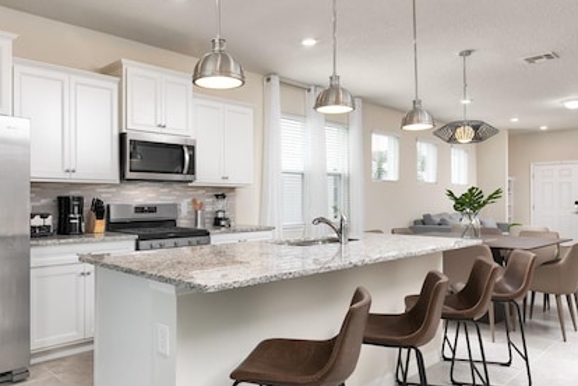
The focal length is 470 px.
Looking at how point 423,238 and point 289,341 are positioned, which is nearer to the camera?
point 289,341

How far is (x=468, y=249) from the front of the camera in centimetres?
456

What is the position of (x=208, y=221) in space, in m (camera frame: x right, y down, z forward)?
(-0.92, 0.33, 5.24)

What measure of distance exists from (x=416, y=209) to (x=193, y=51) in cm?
548

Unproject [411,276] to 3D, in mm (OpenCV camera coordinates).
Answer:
(850, 588, 3357)

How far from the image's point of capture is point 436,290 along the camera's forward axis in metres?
2.16

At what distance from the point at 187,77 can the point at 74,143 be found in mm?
1341

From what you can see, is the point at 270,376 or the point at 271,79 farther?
the point at 271,79

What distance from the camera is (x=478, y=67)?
5873 millimetres

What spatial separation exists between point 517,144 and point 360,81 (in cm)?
704

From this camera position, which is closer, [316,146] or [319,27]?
[319,27]

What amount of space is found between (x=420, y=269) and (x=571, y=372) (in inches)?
50.0

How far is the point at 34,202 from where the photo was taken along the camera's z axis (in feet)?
12.5

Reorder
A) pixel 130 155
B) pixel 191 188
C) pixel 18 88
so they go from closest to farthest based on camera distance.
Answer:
1. pixel 18 88
2. pixel 130 155
3. pixel 191 188

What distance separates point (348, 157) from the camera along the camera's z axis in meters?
7.12

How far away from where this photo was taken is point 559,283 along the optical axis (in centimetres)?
440

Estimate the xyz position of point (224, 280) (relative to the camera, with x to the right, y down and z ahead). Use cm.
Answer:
(-23, 30, 160)

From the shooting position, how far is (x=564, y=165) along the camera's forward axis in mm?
11154

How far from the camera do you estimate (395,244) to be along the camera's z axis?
3.03 metres

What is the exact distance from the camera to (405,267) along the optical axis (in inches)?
130

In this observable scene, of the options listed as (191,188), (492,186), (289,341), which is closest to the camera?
(289,341)

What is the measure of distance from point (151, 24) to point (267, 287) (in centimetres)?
298

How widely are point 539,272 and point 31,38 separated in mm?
5005
